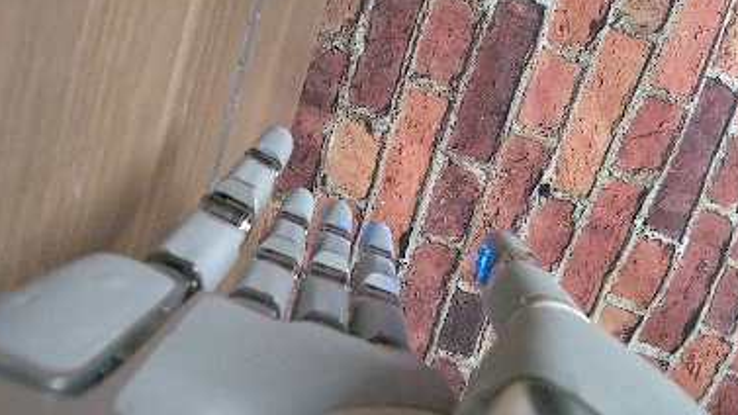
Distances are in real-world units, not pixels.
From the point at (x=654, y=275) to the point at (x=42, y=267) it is 680 mm.
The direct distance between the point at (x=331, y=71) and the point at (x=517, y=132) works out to 242 mm.
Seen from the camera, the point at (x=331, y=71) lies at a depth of 526 mm.
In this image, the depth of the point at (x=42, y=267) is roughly 125 mm.
